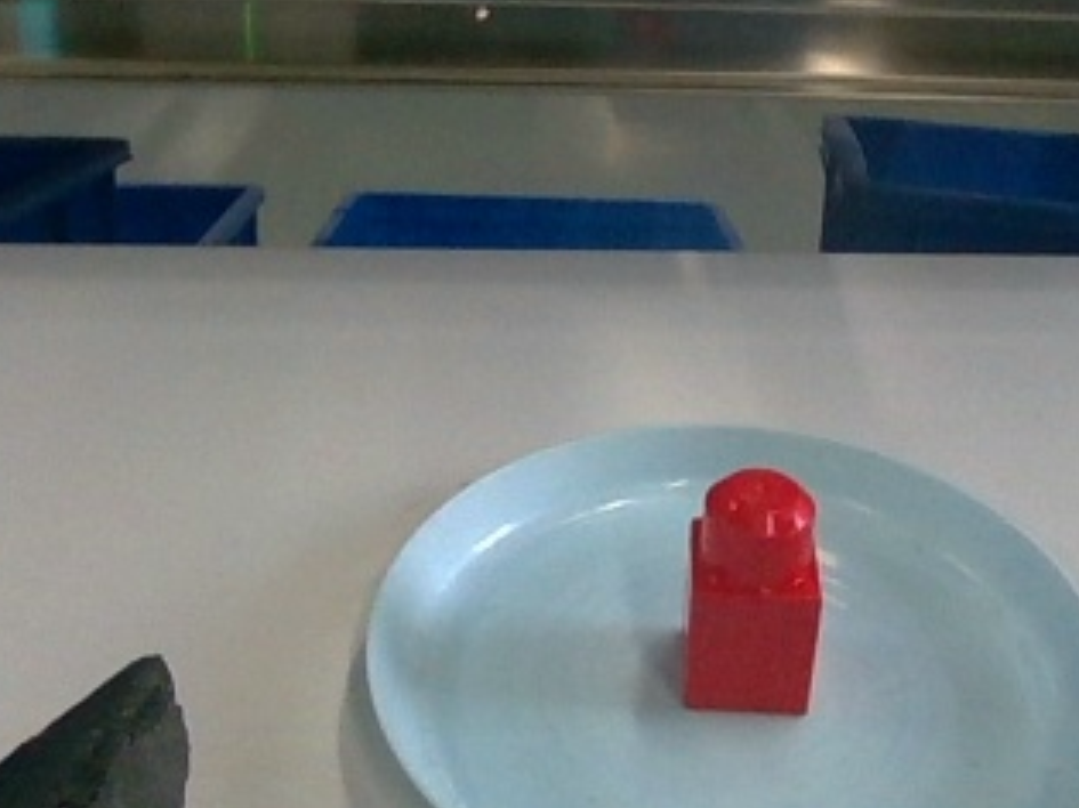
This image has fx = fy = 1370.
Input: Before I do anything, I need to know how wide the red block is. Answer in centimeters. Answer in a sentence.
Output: The width across the red block works out to 3.1 cm.
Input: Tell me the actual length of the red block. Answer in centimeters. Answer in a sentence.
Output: Lengthwise, the red block comes in at around 6.0 cm.
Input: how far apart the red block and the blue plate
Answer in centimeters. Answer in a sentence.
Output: The distance of the red block from the blue plate is about 6.2 cm.
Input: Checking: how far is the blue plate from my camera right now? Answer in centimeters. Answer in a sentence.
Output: The blue plate appears at a camera distance of 33.6 cm.
